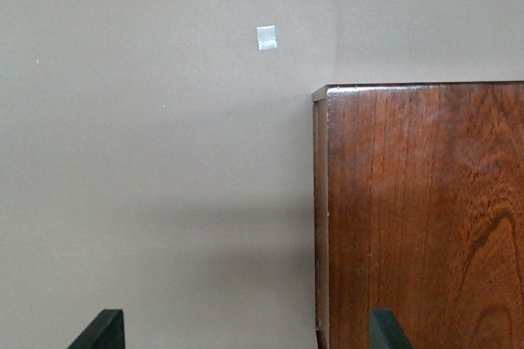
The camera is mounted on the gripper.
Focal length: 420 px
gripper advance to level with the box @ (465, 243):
20.4 centimetres
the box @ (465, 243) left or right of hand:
right
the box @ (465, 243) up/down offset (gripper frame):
2.9 centimetres down
